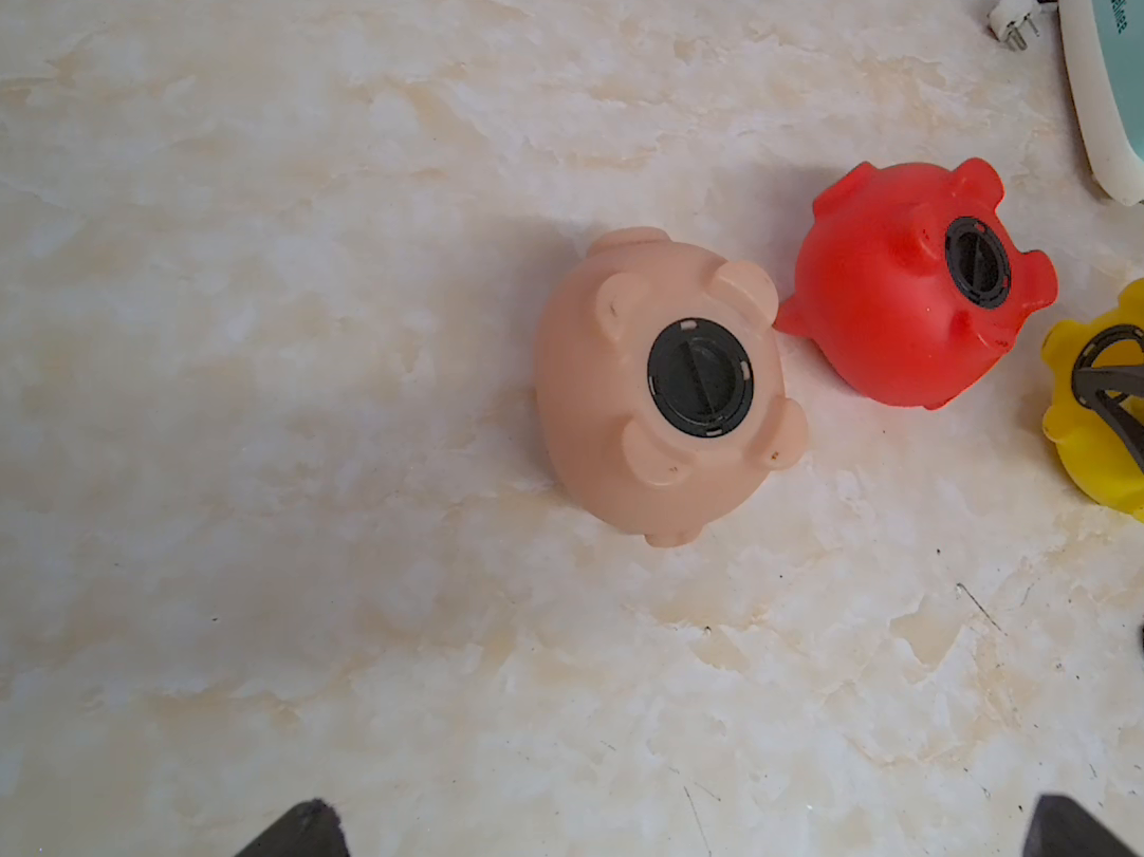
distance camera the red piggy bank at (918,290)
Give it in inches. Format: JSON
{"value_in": 12.7}
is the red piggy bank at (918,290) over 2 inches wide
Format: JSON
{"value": true}
